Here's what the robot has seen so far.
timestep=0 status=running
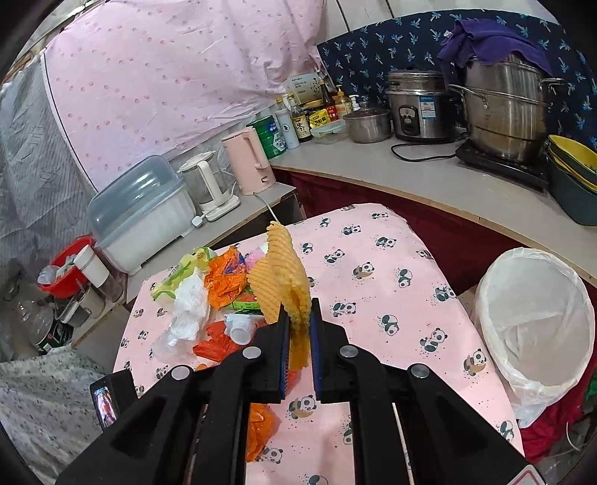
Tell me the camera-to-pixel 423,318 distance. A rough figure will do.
271 mm

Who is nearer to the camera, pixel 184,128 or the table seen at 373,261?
The table seen at 373,261

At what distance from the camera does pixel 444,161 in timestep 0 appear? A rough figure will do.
524 mm

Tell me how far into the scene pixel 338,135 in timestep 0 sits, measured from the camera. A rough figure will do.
875 mm

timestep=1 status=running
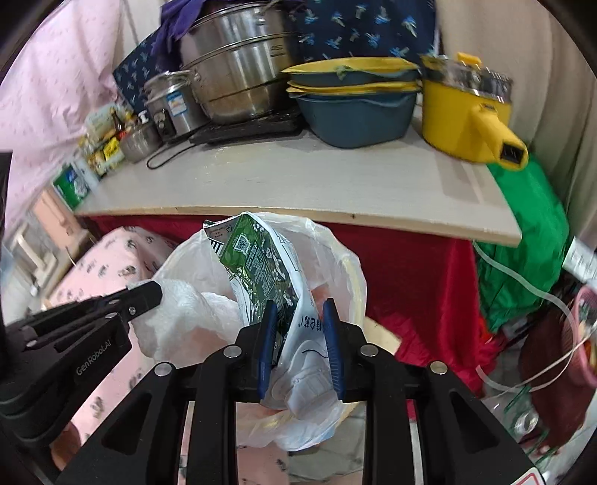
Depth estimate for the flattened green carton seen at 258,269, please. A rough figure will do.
152 mm

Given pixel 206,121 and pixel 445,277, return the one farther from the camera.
Pixel 206,121

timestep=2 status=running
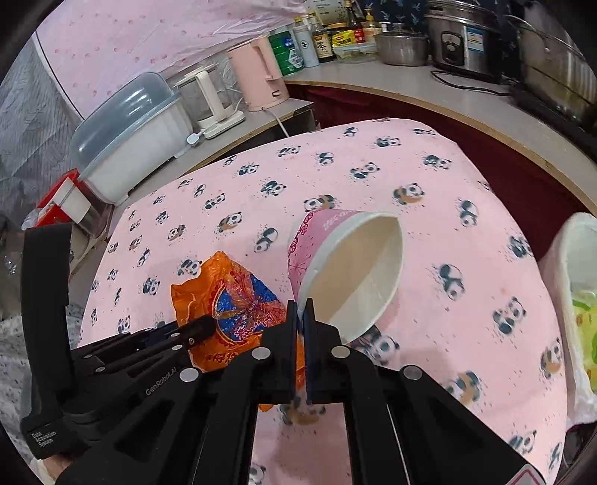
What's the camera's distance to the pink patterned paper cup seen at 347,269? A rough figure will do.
158 mm

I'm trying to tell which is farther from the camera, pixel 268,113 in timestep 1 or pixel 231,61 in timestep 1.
Pixel 268,113 in timestep 1

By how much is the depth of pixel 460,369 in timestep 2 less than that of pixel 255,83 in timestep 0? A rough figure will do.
742 mm

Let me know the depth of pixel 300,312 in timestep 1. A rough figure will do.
111 mm

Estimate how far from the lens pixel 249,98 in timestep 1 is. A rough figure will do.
393 mm

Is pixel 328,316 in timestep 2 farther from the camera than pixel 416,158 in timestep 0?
No

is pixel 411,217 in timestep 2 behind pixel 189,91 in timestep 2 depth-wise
No

